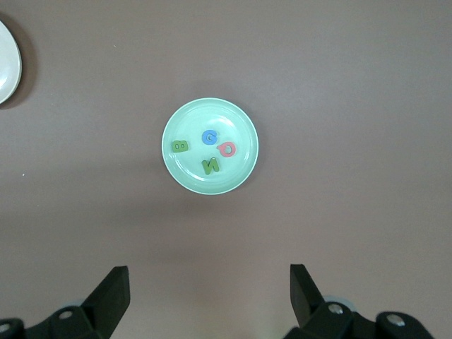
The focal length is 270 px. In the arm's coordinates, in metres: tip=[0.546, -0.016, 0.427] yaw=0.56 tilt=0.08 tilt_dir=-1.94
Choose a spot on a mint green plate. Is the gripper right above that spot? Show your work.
Mint green plate: pixel (209, 140)
Going straight down, the gripper lands at: (232, 166)
Error right in the picture ~ -0.048 m
Error up in the picture ~ 0.055 m
Picture right, in the arm's axes = (cos(yaw), sin(yaw)) = (cos(0.56), sin(0.56)) = (0.847, 0.531)
Picture up, in the arm's axes = (-sin(yaw), cos(yaw)) = (-0.531, 0.847)
Move = error right * picture right + error up * picture up = -0.048 * (0.847, 0.531) + 0.055 * (-0.531, 0.847) = (-0.070, 0.021) m
Goal = tip + move = (0.546, -0.016) + (-0.070, 0.021) = (0.476, 0.005) m
Distance to move = sqrt((-0.070)**2 + 0.021**2) = 0.073 m
Lined up (within 0.02 m)? 0.073 >= 0.02, so no
